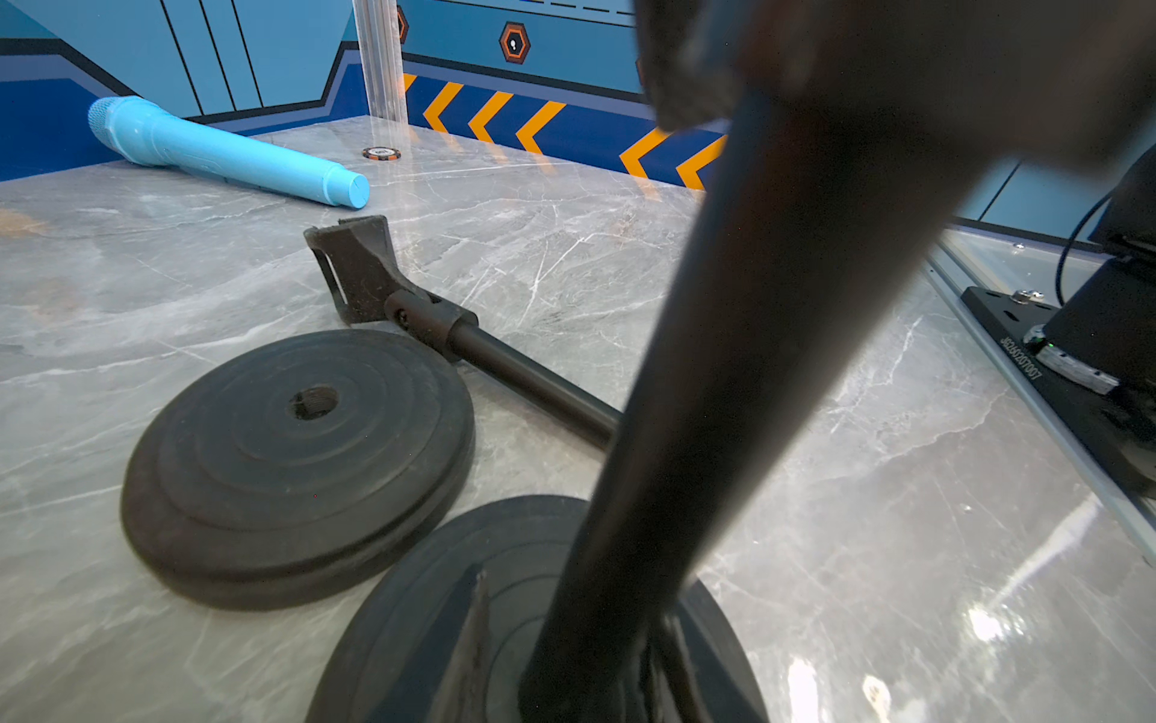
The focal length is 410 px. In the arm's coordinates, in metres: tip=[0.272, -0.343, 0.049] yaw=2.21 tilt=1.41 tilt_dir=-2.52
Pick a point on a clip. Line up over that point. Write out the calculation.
Clip: at (364, 269)
Where the gripper would land: (566, 583)
Offset right in the image ≈ -0.099 m
Offset up in the image ≈ 0.136 m
Image right, in the arm's axes = (cos(yaw), sin(yaw)) = (cos(2.21), sin(2.21)) = (-0.597, 0.803)
Image up, in the arm's axes = (-sin(yaw), cos(yaw)) = (-0.803, -0.597)
Move = offset right × image right + offset up × image up = -0.099 × (-0.597, 0.803) + 0.136 × (-0.803, -0.597) = (-0.050, -0.161) m
New position = tip + move = (0.272, -0.343) + (-0.050, -0.161) = (0.222, -0.504) m
Length of the move = √((-0.050)² + (-0.161)²) = 0.169 m
Lined up already (within 0.02 m)? 0.169 ≥ 0.02, so no
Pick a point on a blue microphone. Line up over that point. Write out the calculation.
Blue microphone: at (219, 155)
Where the gripper would land: (566, 583)
Offset right in the image ≈ -0.281 m
Offset up in the image ≈ 0.307 m
Image right, in the arm's axes = (cos(yaw), sin(yaw)) = (cos(2.21), sin(2.21)) = (-0.597, 0.803)
Image up, in the arm's axes = (-sin(yaw), cos(yaw)) = (-0.803, -0.597)
Move = offset right × image right + offset up × image up = -0.281 × (-0.597, 0.803) + 0.307 × (-0.803, -0.597) = (-0.079, -0.409) m
New position = tip + move = (0.272, -0.343) + (-0.079, -0.409) = (0.193, -0.752) m
Length of the move = √((-0.079)² + (-0.409)²) = 0.417 m
Lined up already (within 0.02 m)? 0.417 ≥ 0.02, so no
